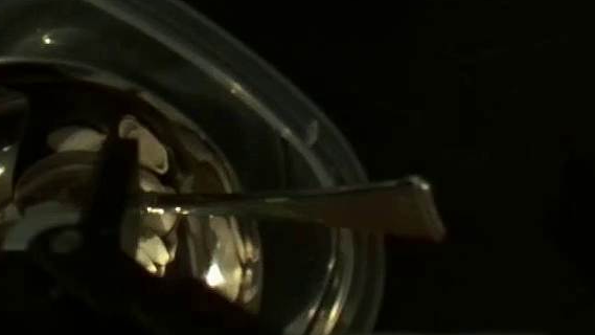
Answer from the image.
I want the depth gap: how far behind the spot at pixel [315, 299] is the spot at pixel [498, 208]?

8.6 centimeters

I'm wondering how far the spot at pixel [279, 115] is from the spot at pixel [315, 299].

5.1 centimeters

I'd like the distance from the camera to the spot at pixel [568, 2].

25.8 centimeters

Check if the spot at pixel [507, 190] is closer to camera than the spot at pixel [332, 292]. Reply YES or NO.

NO

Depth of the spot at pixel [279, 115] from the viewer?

17.4 centimeters

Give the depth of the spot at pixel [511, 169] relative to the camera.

27.9 centimeters

